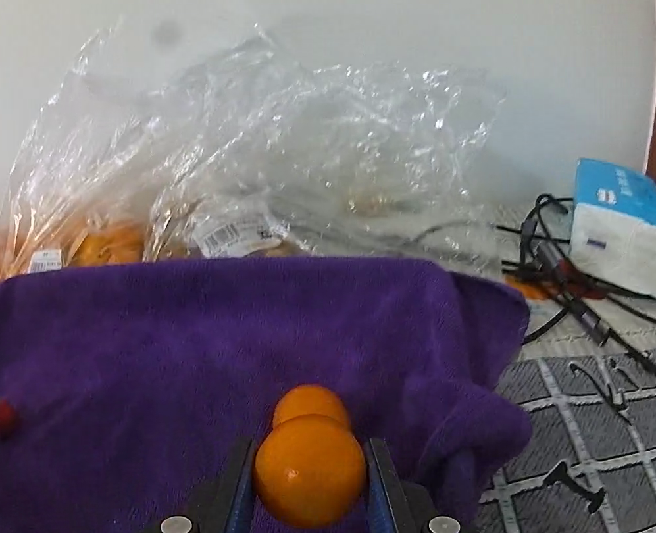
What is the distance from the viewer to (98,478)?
0.15m

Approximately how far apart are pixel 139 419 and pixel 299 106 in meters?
0.23

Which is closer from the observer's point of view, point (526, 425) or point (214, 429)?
point (526, 425)

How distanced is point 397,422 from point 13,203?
38.6cm

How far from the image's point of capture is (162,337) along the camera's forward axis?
0.751ft

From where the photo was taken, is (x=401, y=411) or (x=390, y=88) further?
(x=390, y=88)

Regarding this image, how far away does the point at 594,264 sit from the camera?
0.830ft

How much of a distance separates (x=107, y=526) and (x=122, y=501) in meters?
0.01

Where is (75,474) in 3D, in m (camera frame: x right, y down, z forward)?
(-0.124, 0.095, 0.150)

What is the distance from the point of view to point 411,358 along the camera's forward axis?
0.18 meters

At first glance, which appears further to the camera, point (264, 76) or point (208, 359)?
point (264, 76)

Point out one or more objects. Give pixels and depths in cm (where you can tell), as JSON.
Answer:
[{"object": "towel", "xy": [170, 359], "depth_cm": 21.3}, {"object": "smooth orange fruit", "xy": [310, 470], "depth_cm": 9.0}, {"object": "small red fruit", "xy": [1, 415], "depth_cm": 16.5}, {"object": "small orange", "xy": [310, 405]}, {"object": "blue-white tissue pack", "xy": [622, 228], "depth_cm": 23.1}]

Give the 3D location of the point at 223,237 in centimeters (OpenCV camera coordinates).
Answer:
(-6.9, -2.0, 26.3)

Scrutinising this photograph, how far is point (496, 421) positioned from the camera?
0.400 ft

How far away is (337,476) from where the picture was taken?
0.297 feet

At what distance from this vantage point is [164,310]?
0.24 m

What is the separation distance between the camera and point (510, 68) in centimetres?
32.0

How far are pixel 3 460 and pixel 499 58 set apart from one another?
480mm
